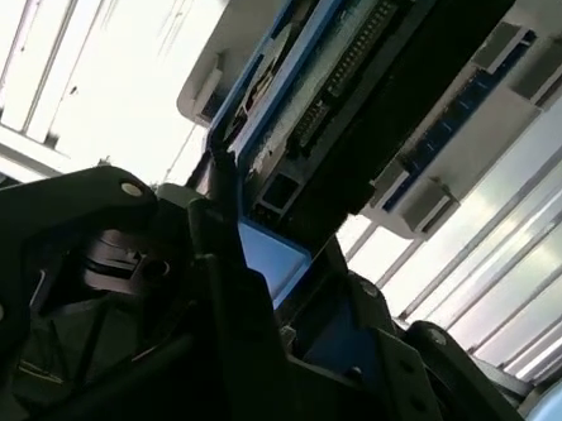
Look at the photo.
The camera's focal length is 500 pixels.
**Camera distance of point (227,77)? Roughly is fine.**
33 cm

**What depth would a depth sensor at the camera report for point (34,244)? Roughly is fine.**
8 cm

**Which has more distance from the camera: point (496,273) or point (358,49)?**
point (496,273)

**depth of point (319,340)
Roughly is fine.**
12 cm

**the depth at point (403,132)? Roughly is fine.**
11 cm

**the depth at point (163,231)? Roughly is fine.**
11 cm

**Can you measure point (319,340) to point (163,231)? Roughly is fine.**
5 cm

